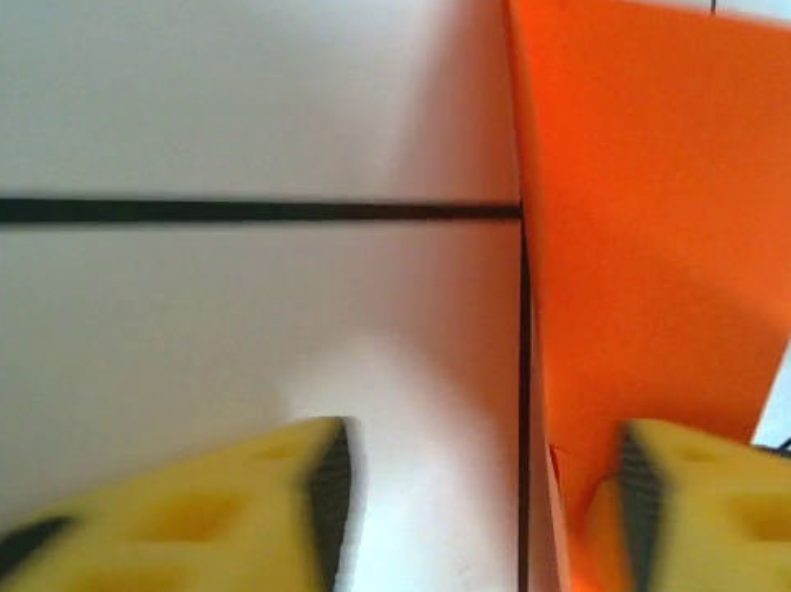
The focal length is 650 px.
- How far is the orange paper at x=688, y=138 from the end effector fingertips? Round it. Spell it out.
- Seven centimetres.
